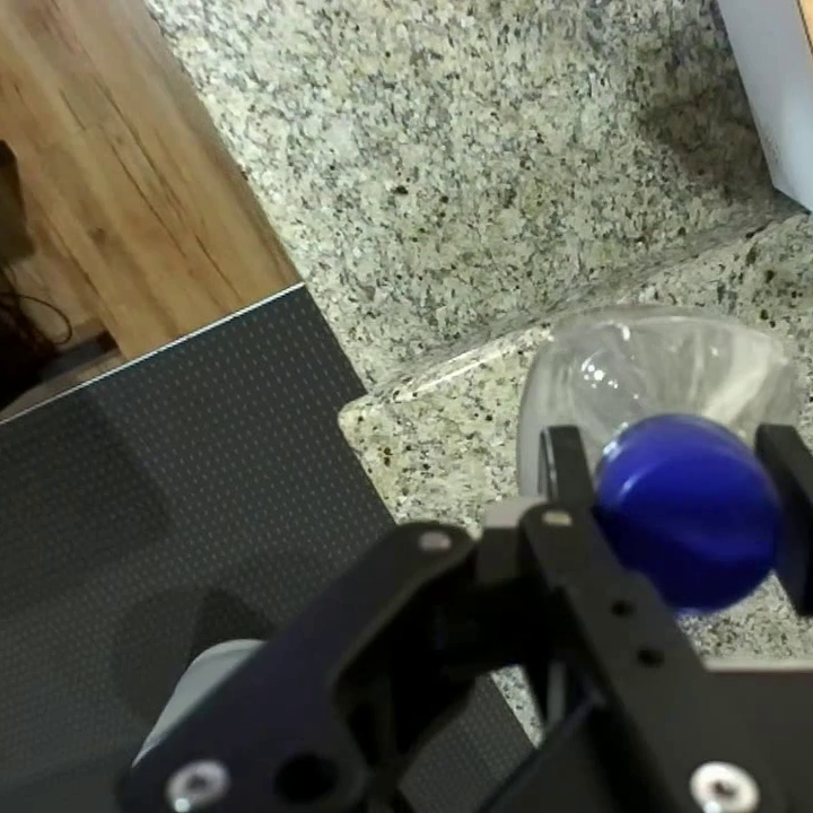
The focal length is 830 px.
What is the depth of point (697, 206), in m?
0.799
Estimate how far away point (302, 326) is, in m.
1.699
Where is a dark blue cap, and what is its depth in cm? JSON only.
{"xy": [688, 509], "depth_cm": 14.5}
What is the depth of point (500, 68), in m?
0.746
